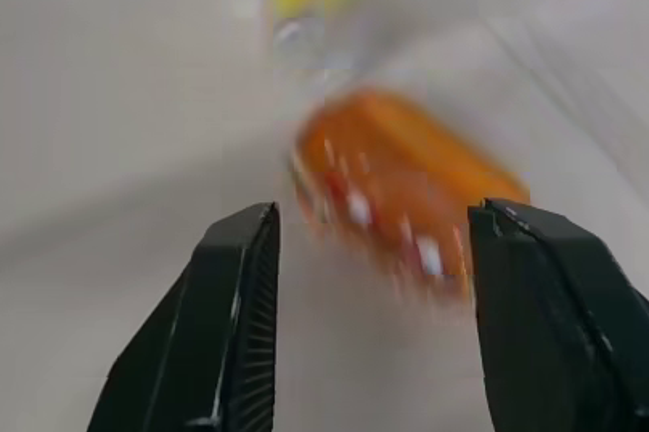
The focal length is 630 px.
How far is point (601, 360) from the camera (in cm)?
6.0
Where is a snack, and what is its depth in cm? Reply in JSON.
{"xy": [397, 188], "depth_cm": 16.9}
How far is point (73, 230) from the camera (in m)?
0.17
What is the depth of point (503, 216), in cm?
8.7
